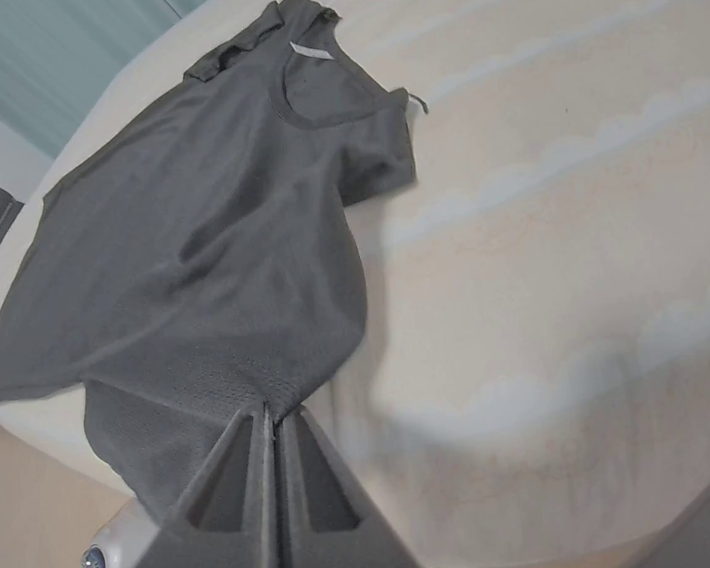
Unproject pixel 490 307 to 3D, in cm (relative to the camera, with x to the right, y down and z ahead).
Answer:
(4.7, 0.8, 11.2)

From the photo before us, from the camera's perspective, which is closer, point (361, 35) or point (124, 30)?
point (361, 35)

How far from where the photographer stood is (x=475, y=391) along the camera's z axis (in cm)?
10.2

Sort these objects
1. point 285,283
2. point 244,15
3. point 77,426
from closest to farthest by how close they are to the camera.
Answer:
point 285,283 → point 77,426 → point 244,15

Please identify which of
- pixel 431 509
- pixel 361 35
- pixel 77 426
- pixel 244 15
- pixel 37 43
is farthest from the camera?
pixel 37 43

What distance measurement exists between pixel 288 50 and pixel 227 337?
10.17 inches

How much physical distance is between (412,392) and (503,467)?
0.123 ft

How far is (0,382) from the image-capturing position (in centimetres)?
20.8

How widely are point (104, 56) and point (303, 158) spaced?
77.59 inches

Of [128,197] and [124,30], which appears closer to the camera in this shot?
[128,197]

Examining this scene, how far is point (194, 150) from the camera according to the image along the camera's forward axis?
22.4cm

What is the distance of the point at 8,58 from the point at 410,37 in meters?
2.44

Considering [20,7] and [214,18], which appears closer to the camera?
[214,18]

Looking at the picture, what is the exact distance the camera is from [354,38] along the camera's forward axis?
0.22 meters

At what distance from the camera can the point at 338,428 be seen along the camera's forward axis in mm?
112

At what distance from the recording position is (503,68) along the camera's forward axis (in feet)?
0.49

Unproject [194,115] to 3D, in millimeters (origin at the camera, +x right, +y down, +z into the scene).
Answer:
(-142, -154, 244)

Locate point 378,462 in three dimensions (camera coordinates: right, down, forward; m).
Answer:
(0.010, 0.059, 0.103)

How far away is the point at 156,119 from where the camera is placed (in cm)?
30.2

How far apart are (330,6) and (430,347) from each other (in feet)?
1.17

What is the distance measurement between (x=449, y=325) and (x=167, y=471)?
5.25 inches

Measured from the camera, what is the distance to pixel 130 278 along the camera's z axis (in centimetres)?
18.7

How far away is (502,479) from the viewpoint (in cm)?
9.2
